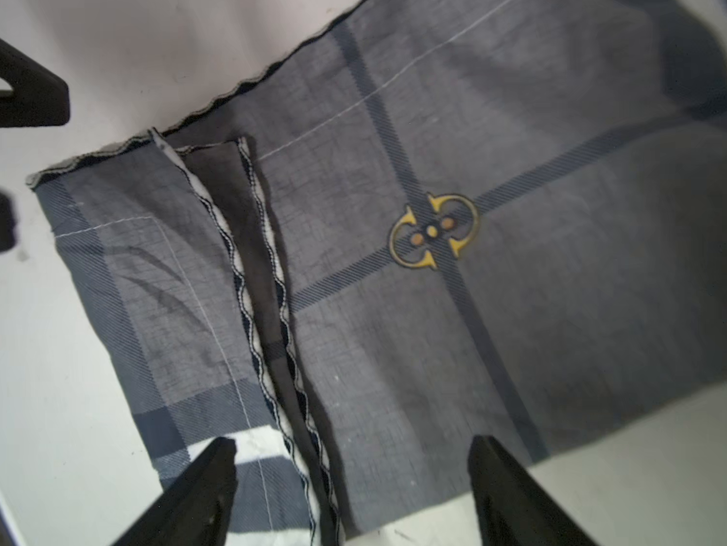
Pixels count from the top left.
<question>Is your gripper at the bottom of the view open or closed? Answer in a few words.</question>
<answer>It is open.</answer>
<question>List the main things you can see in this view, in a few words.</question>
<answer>Dark grey cloth, pale surface, black gripper fingers</answer>
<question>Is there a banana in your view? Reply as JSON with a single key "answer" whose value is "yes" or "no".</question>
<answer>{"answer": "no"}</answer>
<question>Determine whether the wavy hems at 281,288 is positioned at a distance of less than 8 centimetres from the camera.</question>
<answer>No</answer>
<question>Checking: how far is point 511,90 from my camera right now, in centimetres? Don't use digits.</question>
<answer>Fourteen centimetres</answer>
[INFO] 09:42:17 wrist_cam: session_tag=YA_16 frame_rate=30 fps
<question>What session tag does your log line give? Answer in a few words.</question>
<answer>YA_16</answer>
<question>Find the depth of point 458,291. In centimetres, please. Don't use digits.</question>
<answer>Fifteen centimetres</answer>
